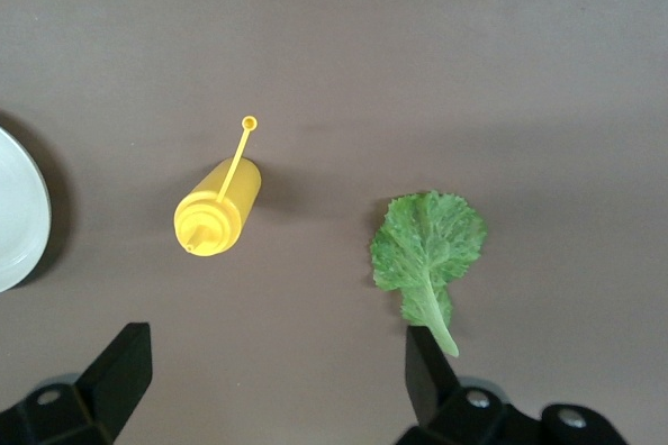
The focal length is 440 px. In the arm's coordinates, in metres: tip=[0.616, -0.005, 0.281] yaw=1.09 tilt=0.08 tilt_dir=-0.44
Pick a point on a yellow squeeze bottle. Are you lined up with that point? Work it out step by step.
Yellow squeeze bottle: at (209, 219)
Going straight down, the gripper lands at: (296, 182)
Offset right in the picture ≈ -0.056 m
Offset up in the picture ≈ 0.007 m, ignoring height (the point only appears below the landing spot because of the viewpoint)
Picture right, in the arm's axes = (cos(yaw), sin(yaw)) = (cos(1.09), sin(1.09)) = (0.462, 0.887)
Picture up, in the arm's axes = (-sin(yaw), cos(yaw)) = (-0.887, 0.462)
Move = offset right × picture right + offset up × picture up = -0.056 × (0.462, 0.887) + 0.007 × (-0.887, 0.462) = (-0.032, -0.046) m
Goal = tip + move = (0.616, -0.005) + (-0.032, -0.046) = (0.584, -0.051) m
Length of the move = √((-0.032)² + (-0.046)²) = 0.056 m
Lined up (within 0.02 m)? 0.056 ≥ 0.02, so no
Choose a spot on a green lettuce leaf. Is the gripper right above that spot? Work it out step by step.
Green lettuce leaf: at (429, 239)
Going straight down, the gripper lands at: (296, 182)
Offset right in the picture ≈ 0.133 m
Offset up in the picture ≈ -0.058 m
Picture right, in the arm's axes = (cos(yaw), sin(yaw)) = (cos(1.09), sin(1.09)) = (0.462, 0.887)
Picture up, in the arm's axes = (-sin(yaw), cos(yaw)) = (-0.887, 0.462)
Move = offset right × picture right + offset up × picture up = 0.133 × (0.462, 0.887) + (-0.058) × (-0.887, 0.462) = (0.113, 0.091) m
Goal = tip + move = (0.616, -0.005) + (0.113, 0.091) = (0.729, 0.086) m
Length of the move = √(0.113² + 0.091²) = 0.145 m
Lined up (within 0.02 m)? 0.145 ≥ 0.02, so no
